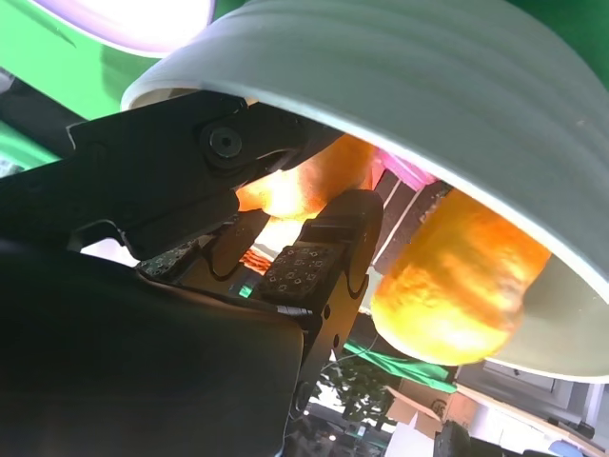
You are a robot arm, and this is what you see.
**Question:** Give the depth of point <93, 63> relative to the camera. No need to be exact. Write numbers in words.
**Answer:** thirty-two centimetres

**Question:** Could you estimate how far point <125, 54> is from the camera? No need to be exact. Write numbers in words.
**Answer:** twenty-eight centimetres

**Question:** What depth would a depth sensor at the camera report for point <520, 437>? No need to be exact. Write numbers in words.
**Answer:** one hundred eighty-nine centimetres

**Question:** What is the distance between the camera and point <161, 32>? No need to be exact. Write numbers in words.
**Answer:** twenty centimetres

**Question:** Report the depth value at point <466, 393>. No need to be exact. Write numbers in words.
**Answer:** one hundred eighty-seven centimetres

